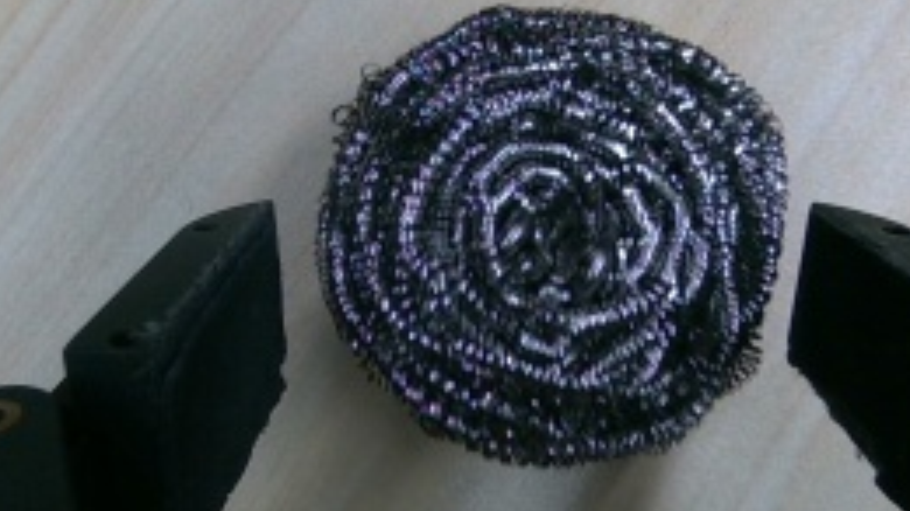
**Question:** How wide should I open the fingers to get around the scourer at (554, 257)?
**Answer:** About 5.4 centimeters, judging by the image.

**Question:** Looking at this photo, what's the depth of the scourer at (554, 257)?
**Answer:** Close to 8.4 centimeters.

